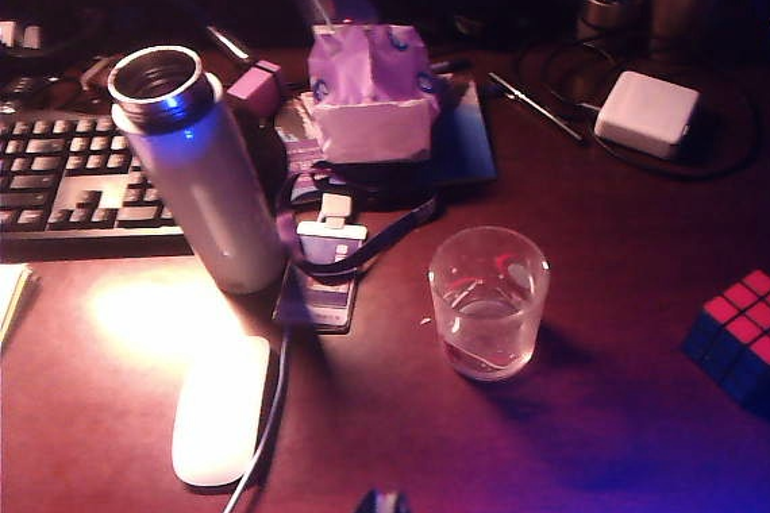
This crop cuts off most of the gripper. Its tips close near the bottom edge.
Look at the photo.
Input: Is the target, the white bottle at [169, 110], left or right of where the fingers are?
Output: left
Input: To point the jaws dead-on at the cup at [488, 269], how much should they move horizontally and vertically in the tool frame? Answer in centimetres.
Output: 3.9 centimetres to the right, 15.1 centimetres down
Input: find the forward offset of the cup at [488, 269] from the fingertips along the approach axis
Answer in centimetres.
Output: 33.2 centimetres
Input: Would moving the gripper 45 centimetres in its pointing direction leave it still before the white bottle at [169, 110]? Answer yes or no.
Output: no
